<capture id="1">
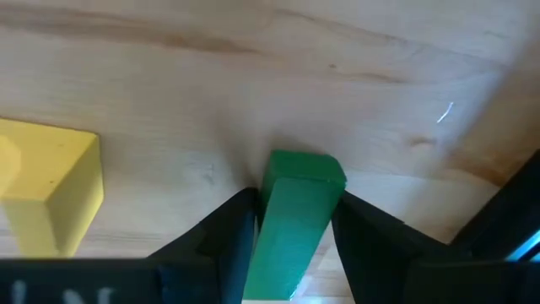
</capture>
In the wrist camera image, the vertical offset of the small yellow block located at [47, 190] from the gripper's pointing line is 0.020 m up.
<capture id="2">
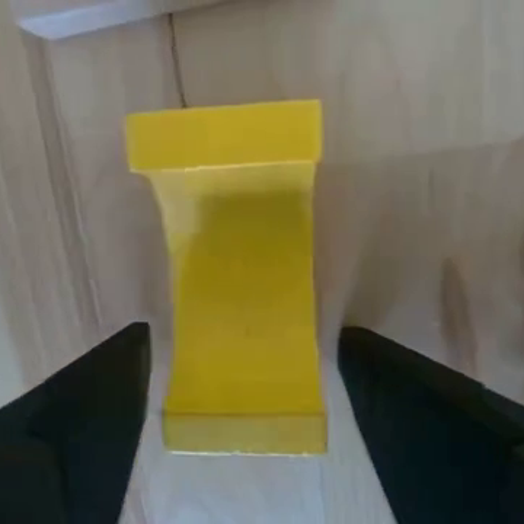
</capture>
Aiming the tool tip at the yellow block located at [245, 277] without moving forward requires 0.003 m left and 0.022 m up.
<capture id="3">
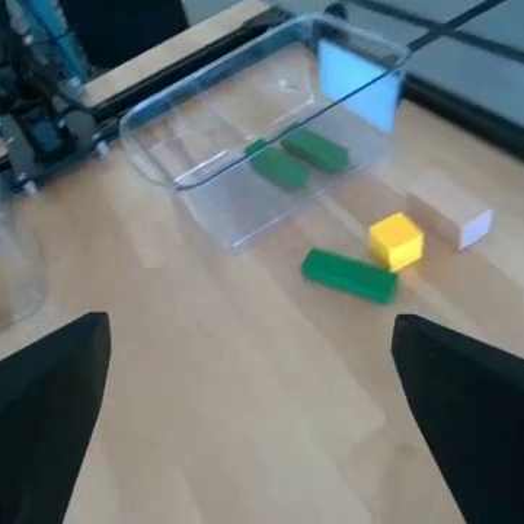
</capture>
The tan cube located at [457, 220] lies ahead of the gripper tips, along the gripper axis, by 0.252 m.
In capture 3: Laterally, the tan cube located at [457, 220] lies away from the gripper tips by 0.185 m right.
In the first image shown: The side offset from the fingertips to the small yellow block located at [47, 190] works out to 0.071 m left.
